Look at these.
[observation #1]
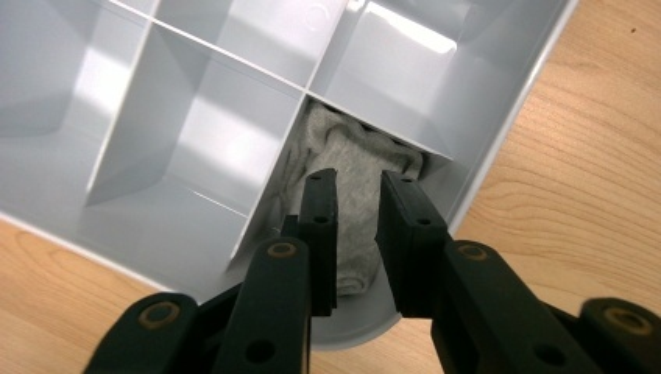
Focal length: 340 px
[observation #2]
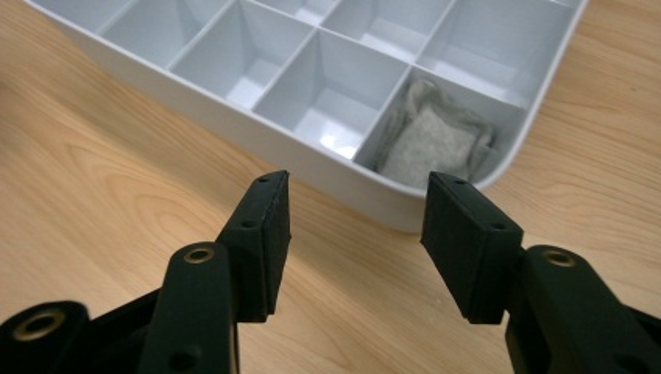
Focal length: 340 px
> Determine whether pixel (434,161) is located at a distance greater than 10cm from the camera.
Yep
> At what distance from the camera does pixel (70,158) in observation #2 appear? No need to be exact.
25cm
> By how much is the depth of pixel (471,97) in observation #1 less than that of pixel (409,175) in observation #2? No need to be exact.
4cm
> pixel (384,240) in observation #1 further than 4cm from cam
Yep
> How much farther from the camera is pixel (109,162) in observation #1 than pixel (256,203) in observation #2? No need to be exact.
5cm
